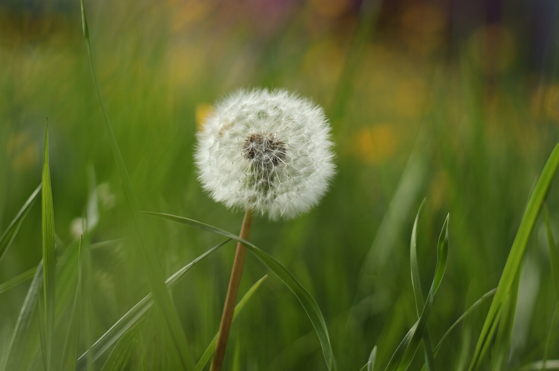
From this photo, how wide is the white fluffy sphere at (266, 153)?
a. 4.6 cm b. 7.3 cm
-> a.
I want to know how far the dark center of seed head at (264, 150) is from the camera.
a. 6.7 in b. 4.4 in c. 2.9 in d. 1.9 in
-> a.
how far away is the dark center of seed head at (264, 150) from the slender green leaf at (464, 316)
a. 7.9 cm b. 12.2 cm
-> a.
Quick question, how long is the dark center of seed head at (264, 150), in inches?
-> 0.5 in
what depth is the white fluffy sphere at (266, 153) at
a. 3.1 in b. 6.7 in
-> b.
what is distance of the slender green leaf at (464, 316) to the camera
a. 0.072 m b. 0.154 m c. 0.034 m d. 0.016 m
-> b.
